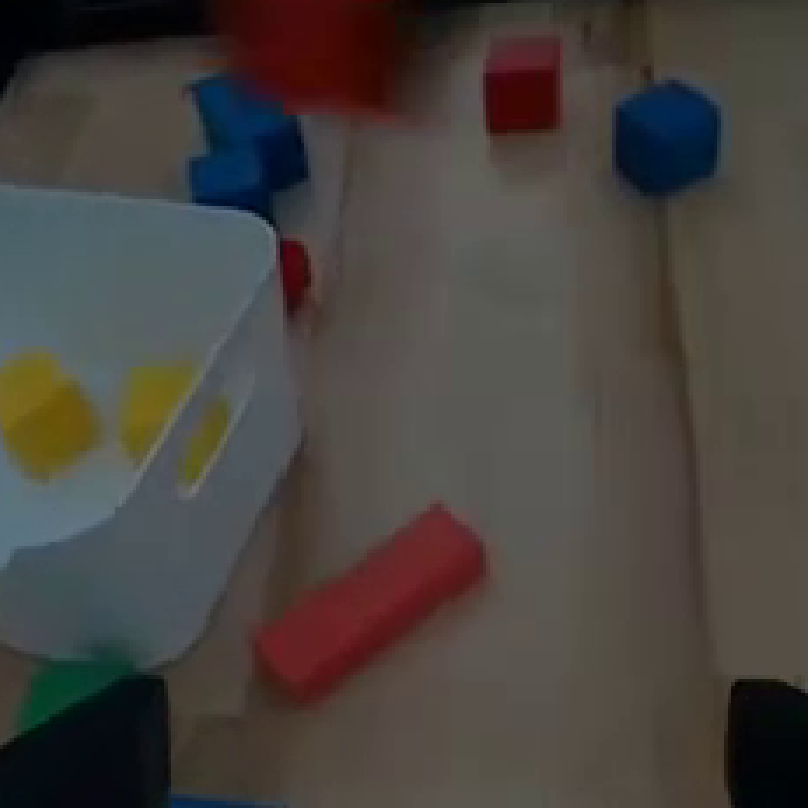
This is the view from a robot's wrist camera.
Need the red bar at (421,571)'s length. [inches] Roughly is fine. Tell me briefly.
The physical length of the red bar at (421,571) comes to roughly 3 inches.

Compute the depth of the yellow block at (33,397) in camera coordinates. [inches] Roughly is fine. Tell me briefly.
Seen from the camera, the yellow block at (33,397) lies at a depth of 16 inches.

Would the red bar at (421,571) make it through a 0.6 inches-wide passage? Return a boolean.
false

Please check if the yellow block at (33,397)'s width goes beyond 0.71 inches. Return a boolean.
true

